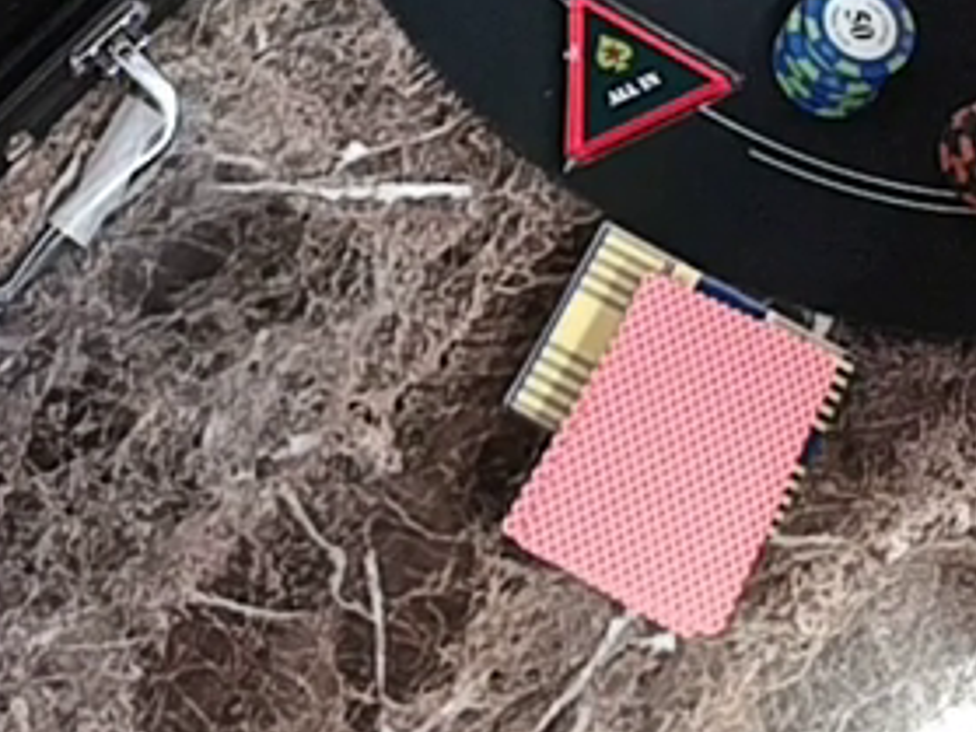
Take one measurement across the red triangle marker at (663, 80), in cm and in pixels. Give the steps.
Actual size ≈ 5.8 cm
Edges: (569, 78), (737, 83)
Apparent size = √((737 - 569)² + (83 - 78)²) = 168 px
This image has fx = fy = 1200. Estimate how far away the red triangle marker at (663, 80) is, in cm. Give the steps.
Distance = focal length · actual size / apparent size = 1200 · 5.8 / 168 = 41.4 cm
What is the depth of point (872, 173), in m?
0.389
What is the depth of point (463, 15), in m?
0.415
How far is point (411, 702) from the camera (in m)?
0.347
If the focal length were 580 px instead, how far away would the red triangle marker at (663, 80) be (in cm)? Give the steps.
Distance = focal length · actual size / apparent size = 580 · 5.8 / 168 = 20.0 cm
